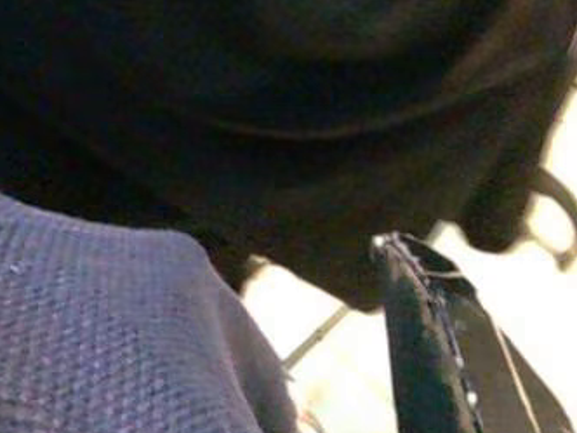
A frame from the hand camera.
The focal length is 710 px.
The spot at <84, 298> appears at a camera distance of 73 millimeters.
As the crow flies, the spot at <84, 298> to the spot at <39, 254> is 8 millimeters.
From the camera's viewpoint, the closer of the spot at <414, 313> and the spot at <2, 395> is the spot at <2, 395>.
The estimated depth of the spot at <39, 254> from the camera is 75 millimeters.
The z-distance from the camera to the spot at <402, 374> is 96 millimeters.
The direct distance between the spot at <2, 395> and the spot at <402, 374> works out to 52 millimeters.
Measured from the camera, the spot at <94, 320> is 71 millimeters away.
